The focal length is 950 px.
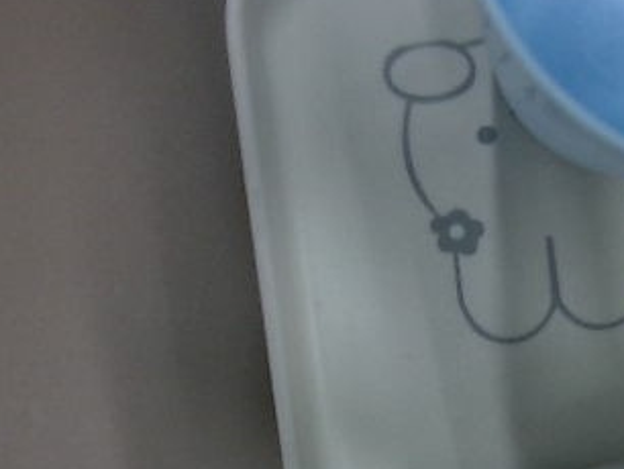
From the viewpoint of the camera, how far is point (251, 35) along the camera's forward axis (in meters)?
0.195

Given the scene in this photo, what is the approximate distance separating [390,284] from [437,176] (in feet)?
0.079

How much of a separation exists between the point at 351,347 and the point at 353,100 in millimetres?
50

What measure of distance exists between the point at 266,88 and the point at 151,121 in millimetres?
25

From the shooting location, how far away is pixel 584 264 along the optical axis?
190 mm

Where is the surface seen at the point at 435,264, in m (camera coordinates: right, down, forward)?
(0.025, 0.006, 0.194)

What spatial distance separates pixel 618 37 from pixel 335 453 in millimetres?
102

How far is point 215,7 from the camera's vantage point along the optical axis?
0.201 metres

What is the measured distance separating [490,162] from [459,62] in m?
0.021

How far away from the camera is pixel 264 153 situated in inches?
7.78

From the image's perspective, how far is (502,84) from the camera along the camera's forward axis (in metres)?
0.188

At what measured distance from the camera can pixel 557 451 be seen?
189 mm

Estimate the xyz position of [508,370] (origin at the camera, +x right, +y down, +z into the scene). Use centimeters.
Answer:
(4.1, 2.8, 19.1)

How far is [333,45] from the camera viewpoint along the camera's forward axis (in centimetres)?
19.7

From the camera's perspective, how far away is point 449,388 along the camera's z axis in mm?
192

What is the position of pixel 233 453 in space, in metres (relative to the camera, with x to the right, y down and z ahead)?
(-0.017, 0.046, 0.198)

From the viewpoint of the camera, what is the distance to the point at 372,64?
0.196 metres

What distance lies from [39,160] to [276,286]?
56 millimetres
